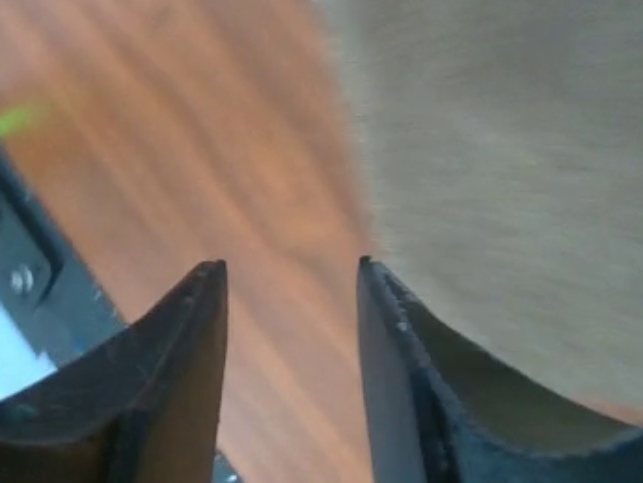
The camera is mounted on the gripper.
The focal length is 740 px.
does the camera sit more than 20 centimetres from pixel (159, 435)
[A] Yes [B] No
B
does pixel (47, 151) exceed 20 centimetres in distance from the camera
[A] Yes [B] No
A
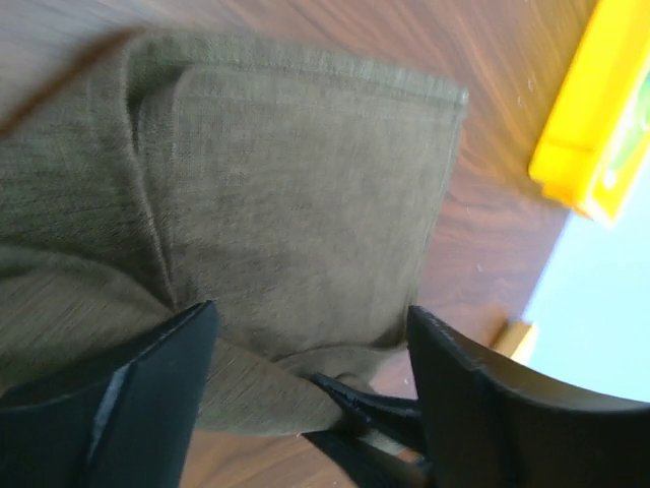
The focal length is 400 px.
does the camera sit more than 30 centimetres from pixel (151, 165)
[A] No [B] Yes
A
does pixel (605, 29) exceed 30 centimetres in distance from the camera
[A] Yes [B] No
A
